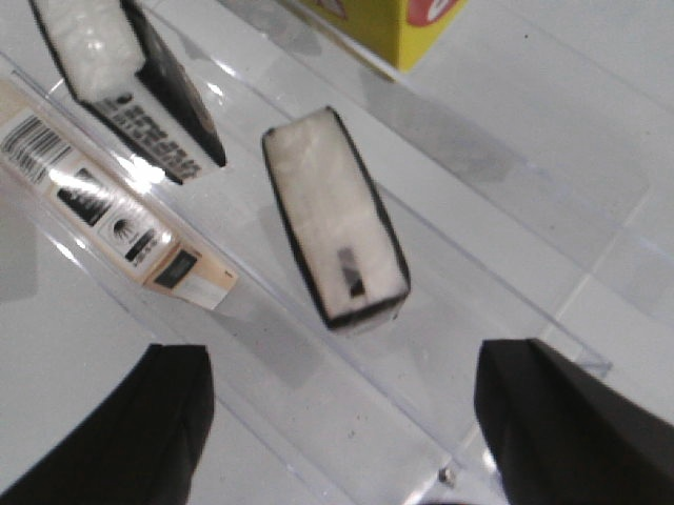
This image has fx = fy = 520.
The spot at pixel (639, 377) sits 26.2 cm from the camera.
The distance from the spot at pixel (639, 377) to the spot at pixel (586, 323) is 3.5 cm.
The segment joining the spot at pixel (576, 101) and the spot at pixel (335, 148) has a length of 22.1 cm.
Relative to the camera, the spot at pixel (335, 148) sits at a depth of 13.9 cm.
The spot at pixel (576, 101) is at a depth of 30.1 cm.
